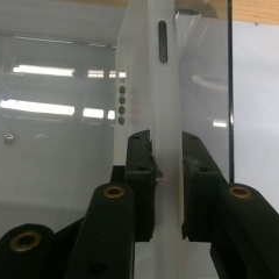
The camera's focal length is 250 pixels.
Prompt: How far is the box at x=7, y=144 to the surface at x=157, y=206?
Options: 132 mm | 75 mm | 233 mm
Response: 132 mm

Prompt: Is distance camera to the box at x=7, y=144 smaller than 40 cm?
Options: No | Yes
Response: Yes

